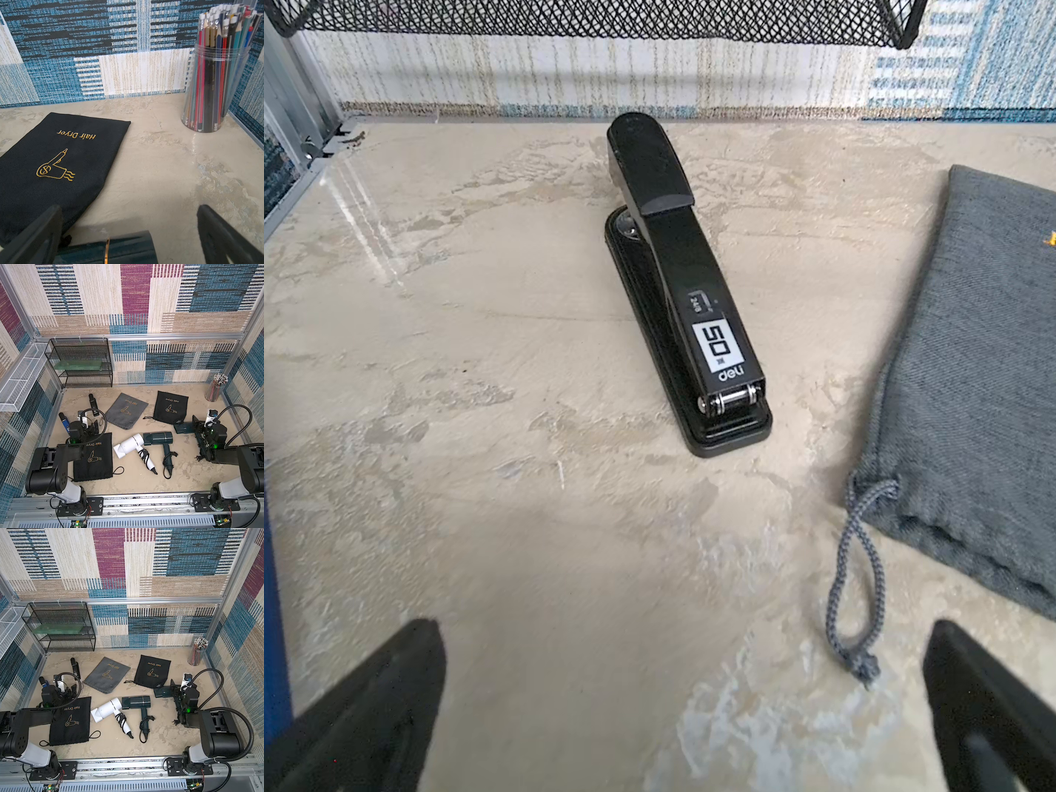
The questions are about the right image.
Query: What's the remaining forward stroke to the black stapler at (x=682, y=295)? In centimeters, please. Return JSON.
Result: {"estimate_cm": 12.0}
Query: Can you confirm the jaws are lined up with the black stapler at (x=682, y=295) to within 4cm? Return JSON.
Result: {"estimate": true}
